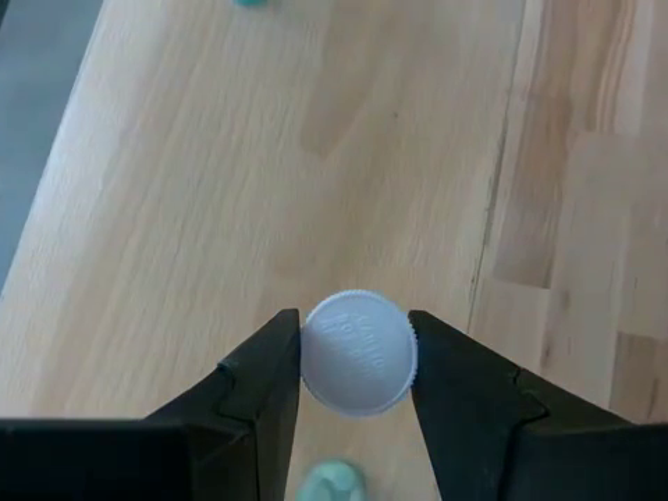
Prompt: Which has the lower depth value, the surface at 258,337 or the surface at 543,414?
Response: surface at 543,414

Prompt: Is it the case that the surface at 631,86 is closer to the camera than the surface at 107,263?
Response: No.

Prompt: Find the depth of the surface at 478,180. (Unit: centimetres) Just the number.
Response: 17.8

Prompt: What distance separates the surface at 191,49 from the camera in centimetres? Just the number.
Response: 20.7

